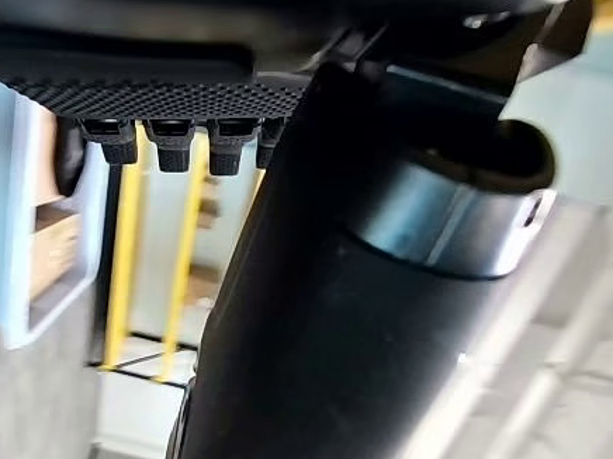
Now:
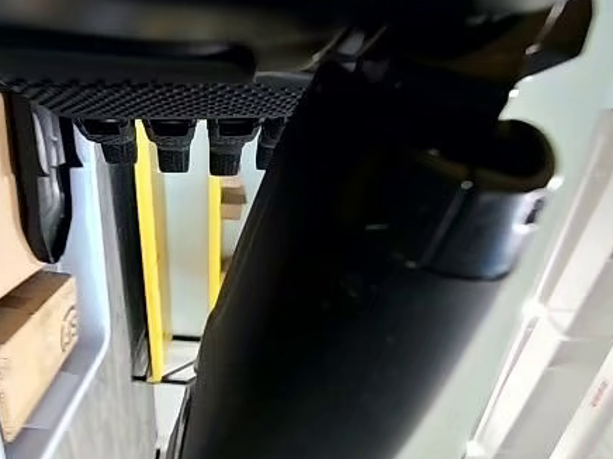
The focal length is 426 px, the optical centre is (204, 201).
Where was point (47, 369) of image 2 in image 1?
[49, 272]
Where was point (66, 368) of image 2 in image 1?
[62, 280]
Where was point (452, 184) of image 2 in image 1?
on the gripper
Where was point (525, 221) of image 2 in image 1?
on the gripper
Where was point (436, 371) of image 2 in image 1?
on the gripper
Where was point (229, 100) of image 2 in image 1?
on the gripper
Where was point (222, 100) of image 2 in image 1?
on the gripper
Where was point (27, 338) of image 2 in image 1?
[43, 241]
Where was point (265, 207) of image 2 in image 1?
on the gripper
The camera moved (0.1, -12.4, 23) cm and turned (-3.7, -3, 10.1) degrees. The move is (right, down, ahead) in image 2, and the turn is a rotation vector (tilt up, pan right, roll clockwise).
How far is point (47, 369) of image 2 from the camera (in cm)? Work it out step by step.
Same point in image 1: (49, 272)
Lens distortion: small
Corrected for the turn = (49, 272) rotated by (3.7, 3, -10.1) degrees = (87, 267)
Disparity in y = 267 - 369 = -102 px
Pixels from centre = 267 - 201 = 66 px
Depth = (focal length * move down - pixels from centre * move ahead) / disparity = (426 * (-12.4) - 66 * 23) / (-102) = (-5282.4 - 1518) / (-102) = -6800.4 / (-102) = 66.7 cm
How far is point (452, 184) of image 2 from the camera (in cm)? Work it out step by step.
Same point in image 1: it moves with the camera, so can't triangulate
Estimated depth: about 4.7 cm
